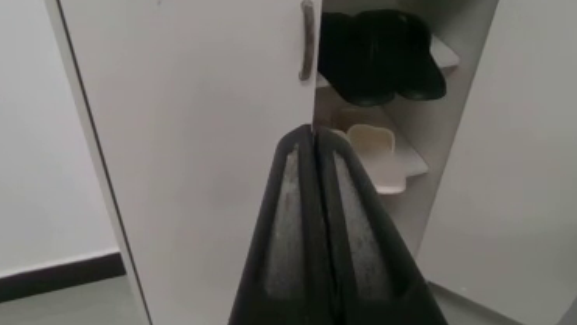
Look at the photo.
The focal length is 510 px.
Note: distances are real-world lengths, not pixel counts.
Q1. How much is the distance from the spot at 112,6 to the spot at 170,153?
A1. They're about 17.5 centimeters apart.

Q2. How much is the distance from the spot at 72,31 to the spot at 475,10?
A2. They're about 48.7 centimeters apart.

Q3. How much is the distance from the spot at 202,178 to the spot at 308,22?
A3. They're about 21.7 centimeters apart.

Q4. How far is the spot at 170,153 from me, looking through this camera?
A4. About 55.4 centimeters.

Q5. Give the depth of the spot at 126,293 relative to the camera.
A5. Estimated at 103.2 centimeters.

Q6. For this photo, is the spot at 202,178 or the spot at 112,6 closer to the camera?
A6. The spot at 112,6, I think.

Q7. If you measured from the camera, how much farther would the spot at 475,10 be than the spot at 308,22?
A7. About 15.5 centimeters.

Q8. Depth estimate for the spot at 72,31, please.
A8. The camera is 42.9 centimeters from the spot at 72,31.

